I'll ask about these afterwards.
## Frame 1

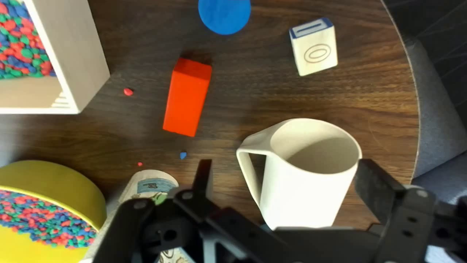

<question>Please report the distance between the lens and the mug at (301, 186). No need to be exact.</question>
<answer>0.22 m.</answer>
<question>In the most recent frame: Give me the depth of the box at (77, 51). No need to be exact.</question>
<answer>0.19 m.</answer>
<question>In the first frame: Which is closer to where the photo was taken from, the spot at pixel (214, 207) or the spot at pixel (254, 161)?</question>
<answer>The spot at pixel (214, 207).</answer>
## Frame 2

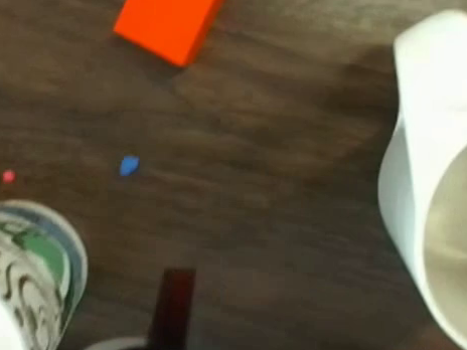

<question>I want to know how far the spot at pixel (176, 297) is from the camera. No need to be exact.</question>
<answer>0.14 m.</answer>
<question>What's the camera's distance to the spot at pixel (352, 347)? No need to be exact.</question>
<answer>0.32 m.</answer>
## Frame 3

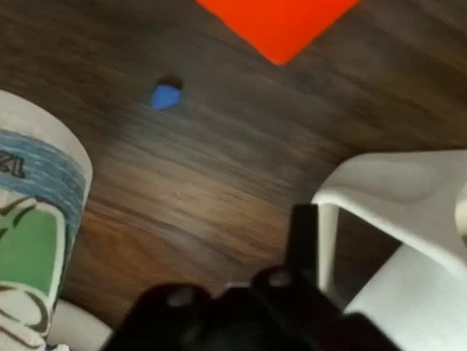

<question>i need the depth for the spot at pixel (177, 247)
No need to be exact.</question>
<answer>0.24 m.</answer>
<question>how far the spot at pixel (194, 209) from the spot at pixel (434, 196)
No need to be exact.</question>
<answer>0.09 m.</answer>
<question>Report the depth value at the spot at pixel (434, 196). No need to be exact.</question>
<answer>0.17 m.</answer>
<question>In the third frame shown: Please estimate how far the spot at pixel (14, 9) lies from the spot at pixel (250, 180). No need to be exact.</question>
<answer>0.09 m.</answer>
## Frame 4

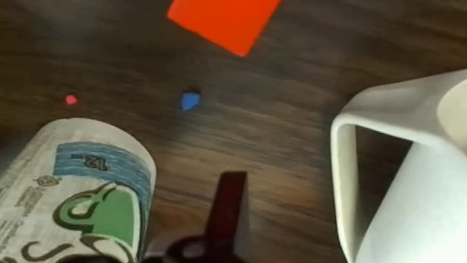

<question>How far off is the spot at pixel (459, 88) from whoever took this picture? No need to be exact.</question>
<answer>0.20 m.</answer>
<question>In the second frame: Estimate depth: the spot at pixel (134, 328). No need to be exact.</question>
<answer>0.33 m.</answer>
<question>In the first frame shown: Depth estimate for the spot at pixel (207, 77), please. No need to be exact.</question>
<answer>0.21 m.</answer>
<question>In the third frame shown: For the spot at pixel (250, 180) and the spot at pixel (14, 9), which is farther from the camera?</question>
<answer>The spot at pixel (250, 180).</answer>
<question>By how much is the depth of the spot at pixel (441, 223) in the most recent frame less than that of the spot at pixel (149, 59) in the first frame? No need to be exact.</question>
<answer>0.04 m.</answer>
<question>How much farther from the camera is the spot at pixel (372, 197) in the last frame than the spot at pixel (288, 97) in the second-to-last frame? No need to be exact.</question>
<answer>0.09 m.</answer>
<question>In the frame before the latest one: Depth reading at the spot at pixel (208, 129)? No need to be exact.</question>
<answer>0.19 m.</answer>
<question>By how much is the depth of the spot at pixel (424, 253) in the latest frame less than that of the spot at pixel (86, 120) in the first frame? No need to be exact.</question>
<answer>0.07 m.</answer>
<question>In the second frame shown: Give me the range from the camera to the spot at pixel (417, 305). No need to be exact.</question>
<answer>0.31 m.</answer>
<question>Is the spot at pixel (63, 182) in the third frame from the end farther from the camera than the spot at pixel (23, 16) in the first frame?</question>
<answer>Yes.</answer>
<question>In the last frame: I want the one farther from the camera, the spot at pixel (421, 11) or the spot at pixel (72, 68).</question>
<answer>The spot at pixel (72, 68).</answer>
